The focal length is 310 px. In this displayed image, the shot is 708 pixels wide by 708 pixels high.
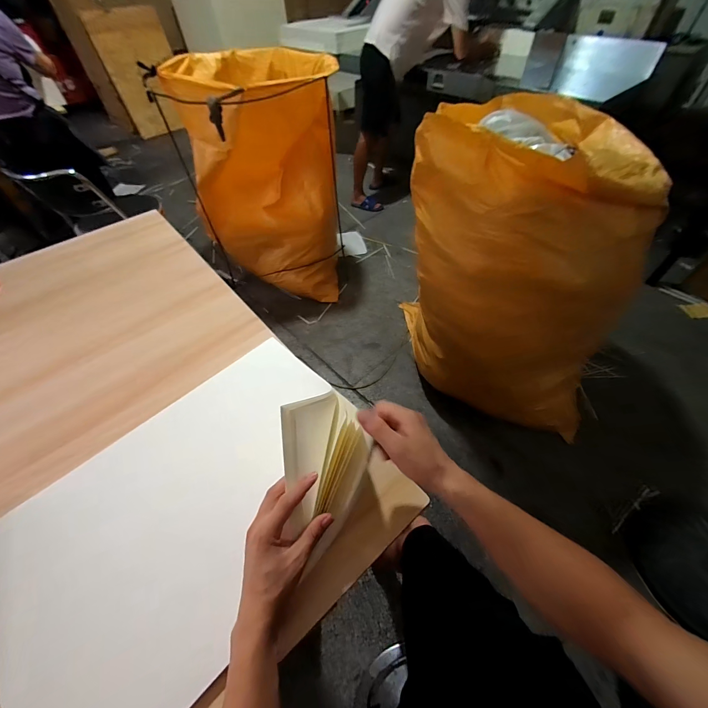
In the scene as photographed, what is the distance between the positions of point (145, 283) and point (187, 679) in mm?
826

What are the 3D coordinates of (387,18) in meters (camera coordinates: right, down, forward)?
(0.204, -2.045, 1.898)

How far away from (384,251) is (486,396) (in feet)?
4.03

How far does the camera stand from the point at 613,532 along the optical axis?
3.556 ft

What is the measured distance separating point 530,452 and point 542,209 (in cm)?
93.0

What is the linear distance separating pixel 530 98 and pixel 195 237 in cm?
222.2

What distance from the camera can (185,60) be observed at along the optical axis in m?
1.52

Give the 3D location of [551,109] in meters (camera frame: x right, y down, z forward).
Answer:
(0.721, -0.893, 1.137)

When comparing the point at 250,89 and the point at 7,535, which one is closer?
the point at 7,535

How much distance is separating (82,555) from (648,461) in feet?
5.39

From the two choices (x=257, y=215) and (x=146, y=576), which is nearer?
(x=146, y=576)

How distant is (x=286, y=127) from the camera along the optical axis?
1440mm

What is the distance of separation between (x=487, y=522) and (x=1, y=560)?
0.62m

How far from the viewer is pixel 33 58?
1.44 metres

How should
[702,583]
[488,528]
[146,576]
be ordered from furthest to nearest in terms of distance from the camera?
[702,583] > [146,576] > [488,528]

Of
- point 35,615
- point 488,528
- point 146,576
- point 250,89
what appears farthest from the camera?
point 250,89

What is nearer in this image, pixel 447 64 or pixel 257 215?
pixel 257 215

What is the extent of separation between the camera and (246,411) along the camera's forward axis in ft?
2.06

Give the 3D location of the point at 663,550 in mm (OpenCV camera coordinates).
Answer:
(1007, 638, 1015)

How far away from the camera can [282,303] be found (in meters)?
2.05

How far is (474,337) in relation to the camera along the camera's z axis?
1.25 meters

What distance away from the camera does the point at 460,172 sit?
854mm

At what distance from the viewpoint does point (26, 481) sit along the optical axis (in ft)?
1.65
